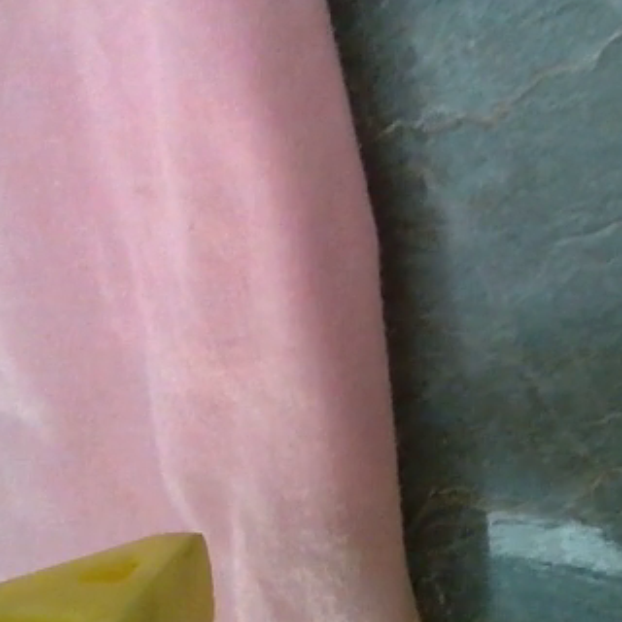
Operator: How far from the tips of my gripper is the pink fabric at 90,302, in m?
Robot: 0.08
